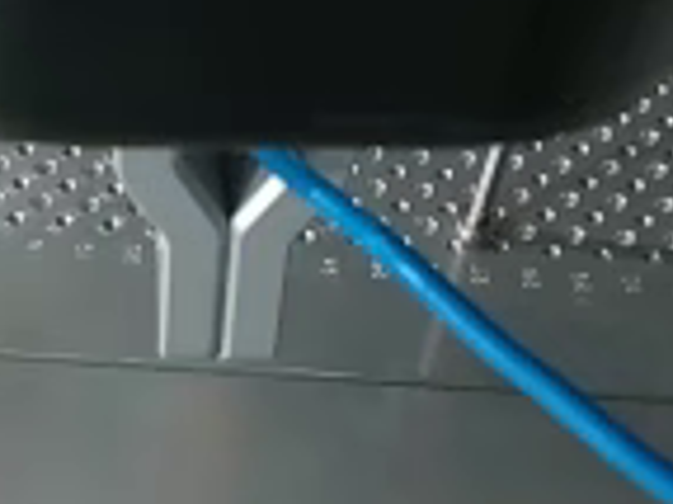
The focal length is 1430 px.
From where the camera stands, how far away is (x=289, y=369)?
0.546 metres

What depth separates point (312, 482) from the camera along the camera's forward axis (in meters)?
0.514

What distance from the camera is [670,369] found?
571 millimetres

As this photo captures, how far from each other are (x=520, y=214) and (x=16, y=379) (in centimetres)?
22.3

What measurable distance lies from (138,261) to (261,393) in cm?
7.8

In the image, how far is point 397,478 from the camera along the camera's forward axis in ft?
1.709

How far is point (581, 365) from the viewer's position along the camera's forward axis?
56.6 cm

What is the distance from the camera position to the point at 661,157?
0.648m

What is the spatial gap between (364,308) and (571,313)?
8.1 cm

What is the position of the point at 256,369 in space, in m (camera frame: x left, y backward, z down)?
(0.030, -0.542, 0.045)

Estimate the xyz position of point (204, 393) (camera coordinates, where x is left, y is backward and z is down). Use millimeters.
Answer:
(49, -532, 53)

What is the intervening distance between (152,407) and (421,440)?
9.9 cm

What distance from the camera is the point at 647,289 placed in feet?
1.957

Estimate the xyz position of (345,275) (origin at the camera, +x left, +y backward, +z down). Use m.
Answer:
(-0.004, -0.580, 0.009)

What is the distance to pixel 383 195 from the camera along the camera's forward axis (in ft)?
2.005

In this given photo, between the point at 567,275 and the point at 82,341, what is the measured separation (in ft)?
0.648

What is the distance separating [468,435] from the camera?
1.765 ft
